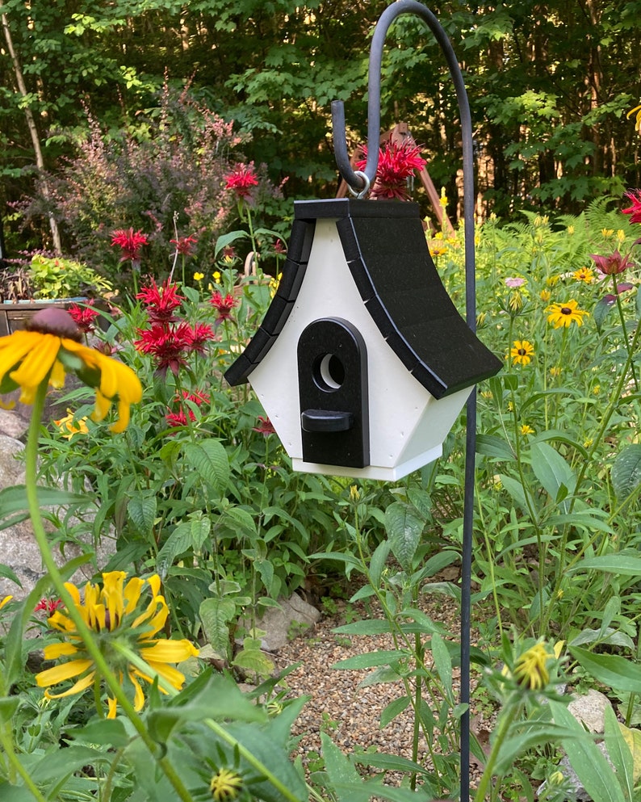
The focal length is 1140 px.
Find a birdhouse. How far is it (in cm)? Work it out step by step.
Location: (361, 343)
Edge pixels: (354, 200), (368, 476)
Span in pixels = sqrt((368 - 354)^2 + (476 - 200)^2) = 276 px
Real span: about 26.3 cm
Distance from the camera = focal length * real span / span in pixels = 1140 * 26.3 / 276 = 108.6 cm
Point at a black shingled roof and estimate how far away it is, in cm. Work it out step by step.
Location: (383, 292)
Edge pixels: (291, 237), (499, 367)
Span in pixels = sqrt((499 - 291)^2 + (367 - 237)^2) = 245 px
Real span: about 23.4 cm
Distance from the camera = focal length * real span / span in pixels = 1140 * 23.4 / 245 = 108.9 cm
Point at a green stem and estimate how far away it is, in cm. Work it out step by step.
Location: (624, 330)
Edge pixels: (613, 273), (637, 392)
Span in pixels = sqrt((637 - 613)^2 + (392 - 273)^2) = 121 px
Real span: about 13.9 cm
Distance from the camera = focal length * real span / span in pixels = 1140 * 13.9 / 121 = 131.0 cm
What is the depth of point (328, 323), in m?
1.083
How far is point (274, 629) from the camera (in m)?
1.957
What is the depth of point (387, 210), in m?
1.104
